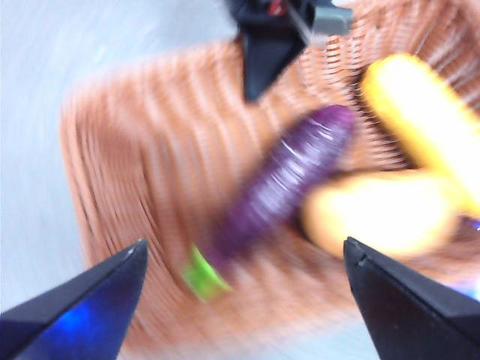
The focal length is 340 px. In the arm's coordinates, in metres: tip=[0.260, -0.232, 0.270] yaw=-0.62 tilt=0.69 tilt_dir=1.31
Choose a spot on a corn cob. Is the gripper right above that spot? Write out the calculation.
Corn cob: pixel (424, 127)
Spot straight below the gripper: (310, 267)
Offset right in the picture ≈ 0.105 m
Offset up in the picture ≈ 0.106 m
Picture right, in the arm's axes = (cos(yaw), sin(yaw)) = (cos(-0.62), sin(-0.62)) = (0.814, -0.581)
Picture up, in the arm's axes = (-sin(yaw), cos(yaw)) = (0.581, 0.814)
Move = offset right * picture right + offset up * picture up = 0.105 * (0.814, -0.581) + 0.106 * (0.581, 0.814) = (0.147, 0.025) m
New position = tip + move = (0.260, -0.232) + (0.147, 0.025) = (0.407, -0.207) m
Distance to move = sqrt(0.147^2 + 0.025^2) = 0.149 m
Lined up (within 0.02 m)? 0.149 >= 0.02, so no
